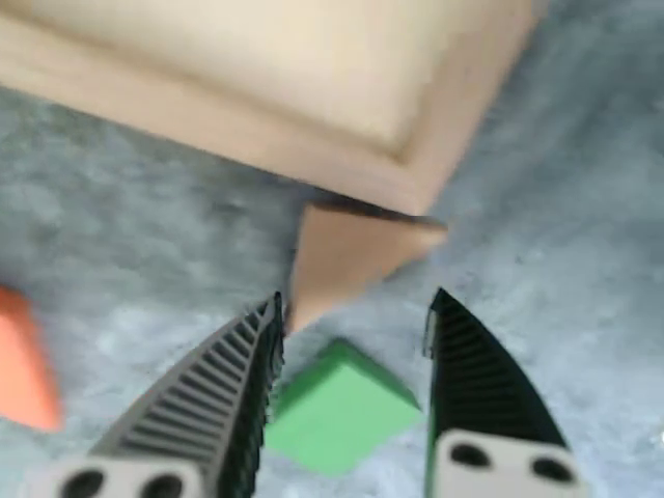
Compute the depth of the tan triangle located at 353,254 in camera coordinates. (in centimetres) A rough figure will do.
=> 12 centimetres
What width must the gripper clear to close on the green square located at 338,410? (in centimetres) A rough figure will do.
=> 4 centimetres
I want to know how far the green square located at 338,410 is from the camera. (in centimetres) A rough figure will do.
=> 14 centimetres
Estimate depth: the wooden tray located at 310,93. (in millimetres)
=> 105 millimetres
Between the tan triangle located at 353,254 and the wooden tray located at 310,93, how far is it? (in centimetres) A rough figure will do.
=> 4 centimetres
